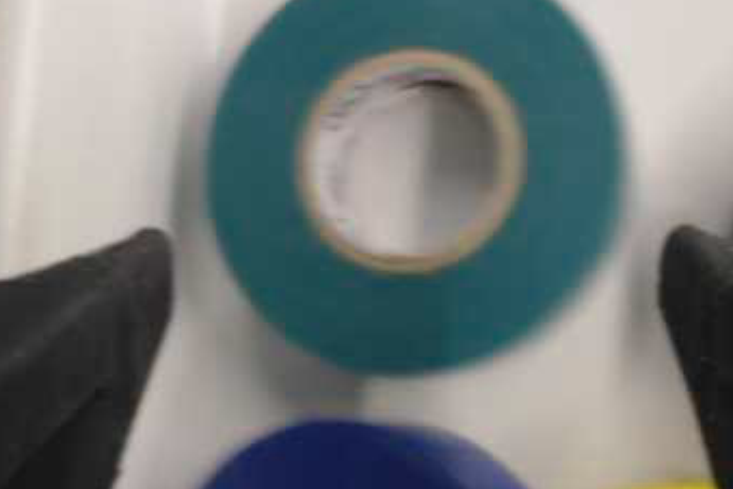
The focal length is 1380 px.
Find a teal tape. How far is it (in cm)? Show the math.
Location: (372, 321)
Opposite edges: (225, 256), (599, 69)
Span in the image = √((599 - 225)² + (256 - 69)²) = 418 px
Real span ≈ 6.8 cm
Depth = focal length · real span / span in the image = 1380 · 6.8 / 418 = 22.4 cm
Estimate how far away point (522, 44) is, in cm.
22.1
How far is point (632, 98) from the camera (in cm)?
23.7
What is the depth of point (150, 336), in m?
0.16
